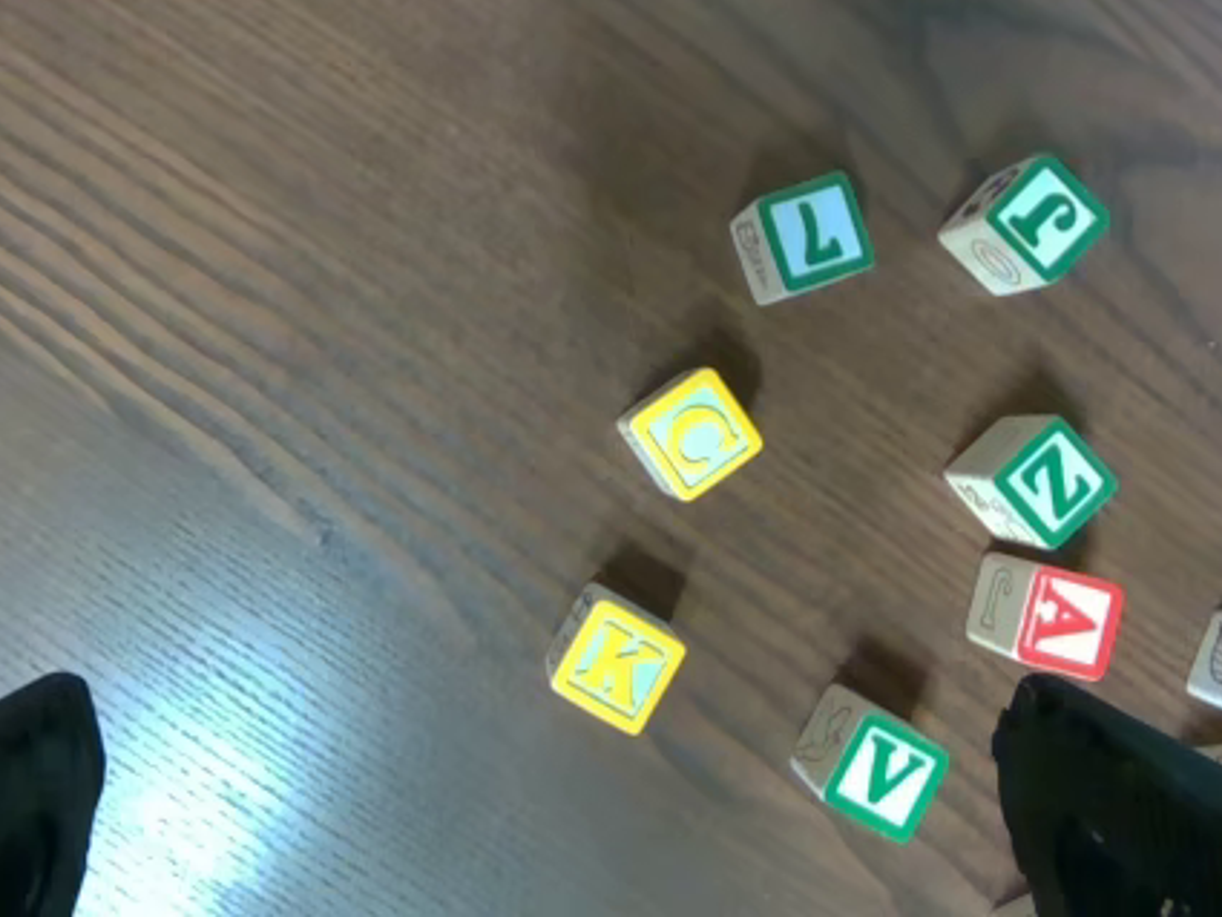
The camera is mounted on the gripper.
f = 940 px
- If the light-wood cube @ <1030, 475> and the yellow-faced cube @ <691, 432> swapped places, on which side of the light-wood cube @ <1030, 475> would the yellow-faced cube @ <691, 432> then be in the image, right or left?
- right
- The light-wood cube @ <1030, 475> would vanish from the frame earliest under a pan in which direction, right or left?
- left
